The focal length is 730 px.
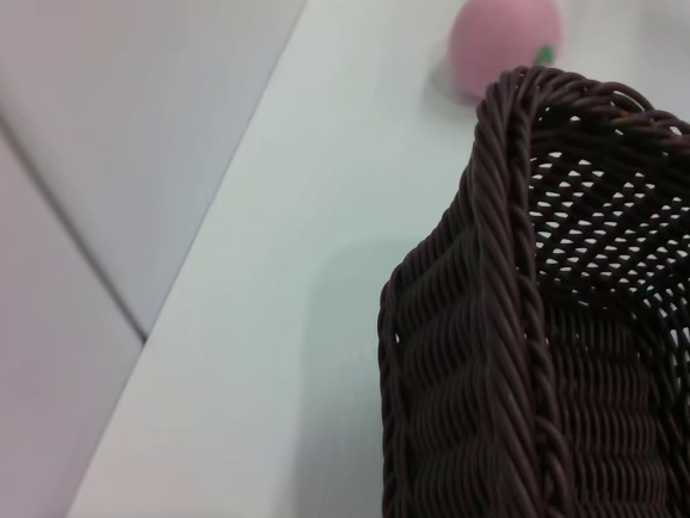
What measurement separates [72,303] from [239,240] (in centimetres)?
11.9

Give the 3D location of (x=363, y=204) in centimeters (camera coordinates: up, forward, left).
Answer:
(3.1, 41.0, -1.0)

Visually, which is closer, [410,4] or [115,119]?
[115,119]

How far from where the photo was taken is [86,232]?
29.5cm

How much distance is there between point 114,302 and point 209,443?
8.0cm

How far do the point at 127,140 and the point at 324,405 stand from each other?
0.152 meters

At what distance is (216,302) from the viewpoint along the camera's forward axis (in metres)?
0.382

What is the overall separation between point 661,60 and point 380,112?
0.604 feet

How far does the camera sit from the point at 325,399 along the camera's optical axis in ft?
1.154

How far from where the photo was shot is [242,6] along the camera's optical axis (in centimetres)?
39.5

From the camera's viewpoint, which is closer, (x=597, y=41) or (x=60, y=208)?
(x=60, y=208)

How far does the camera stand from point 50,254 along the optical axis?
27.6cm

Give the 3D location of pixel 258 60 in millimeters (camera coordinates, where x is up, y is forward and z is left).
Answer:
(118, 432, 51)

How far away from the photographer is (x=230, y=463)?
33.8 centimetres

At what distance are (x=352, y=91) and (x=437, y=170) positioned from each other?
79 mm

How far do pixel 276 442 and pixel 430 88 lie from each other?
0.236 m

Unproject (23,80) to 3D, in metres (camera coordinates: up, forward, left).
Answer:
(0.058, 0.236, 0.104)

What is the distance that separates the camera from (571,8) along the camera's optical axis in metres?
0.488

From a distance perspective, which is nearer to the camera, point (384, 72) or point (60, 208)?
point (60, 208)

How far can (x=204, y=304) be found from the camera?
38.1 centimetres

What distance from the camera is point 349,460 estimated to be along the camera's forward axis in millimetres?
336
